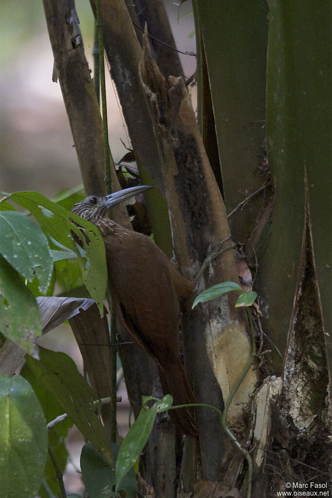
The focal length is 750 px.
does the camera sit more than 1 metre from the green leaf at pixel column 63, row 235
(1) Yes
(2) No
(2) No
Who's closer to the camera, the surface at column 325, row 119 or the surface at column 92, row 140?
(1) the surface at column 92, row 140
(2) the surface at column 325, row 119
(2) the surface at column 325, row 119
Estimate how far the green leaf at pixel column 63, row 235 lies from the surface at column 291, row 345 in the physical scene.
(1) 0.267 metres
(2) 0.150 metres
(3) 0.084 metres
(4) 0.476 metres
(1) 0.267 metres
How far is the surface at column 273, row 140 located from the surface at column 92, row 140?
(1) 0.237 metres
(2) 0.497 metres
(1) 0.237 metres
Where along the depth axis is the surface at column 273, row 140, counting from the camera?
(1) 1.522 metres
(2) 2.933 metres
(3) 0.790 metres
(3) 0.790 metres
